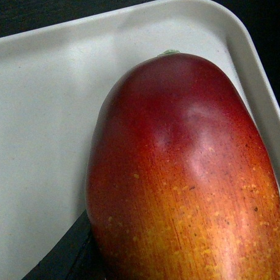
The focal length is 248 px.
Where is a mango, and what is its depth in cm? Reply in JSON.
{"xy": [185, 169], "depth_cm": 6.2}
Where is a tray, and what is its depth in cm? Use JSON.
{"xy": [20, 108], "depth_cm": 12.1}
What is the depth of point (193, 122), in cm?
6.6
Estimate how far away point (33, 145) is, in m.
0.117
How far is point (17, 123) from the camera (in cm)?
12.0
